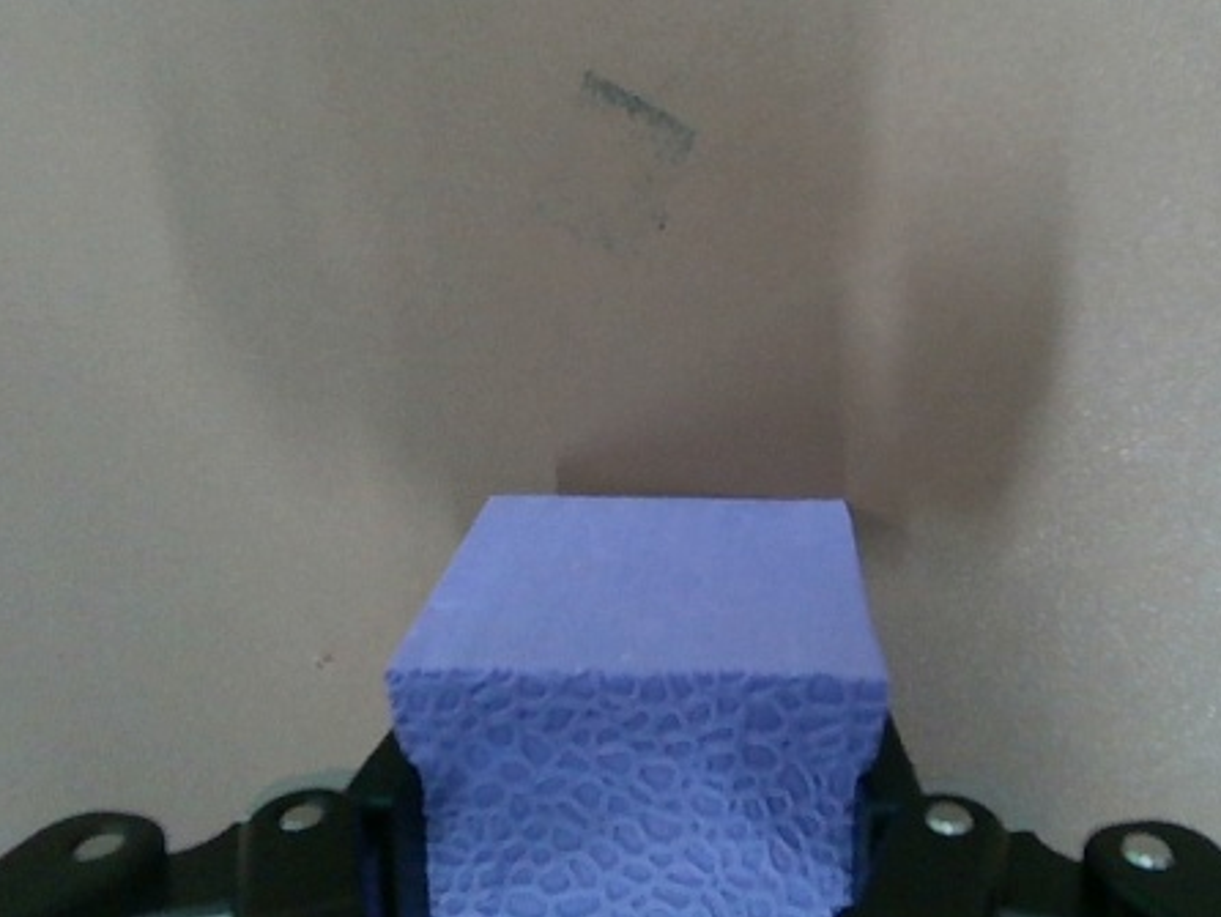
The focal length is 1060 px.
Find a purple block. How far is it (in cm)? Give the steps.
Position in the image: (641, 682)
Opposite edges: (406, 751), (874, 751)
Apparent span = 874 − 406 = 468 px
True span ≈ 5.6 cm
Depth = focal length × true span ÷ apparent span = 1060 × 5.6 ÷ 468 = 12.7 cm
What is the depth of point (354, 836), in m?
0.11
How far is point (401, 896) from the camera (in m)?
0.12
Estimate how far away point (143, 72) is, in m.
0.18
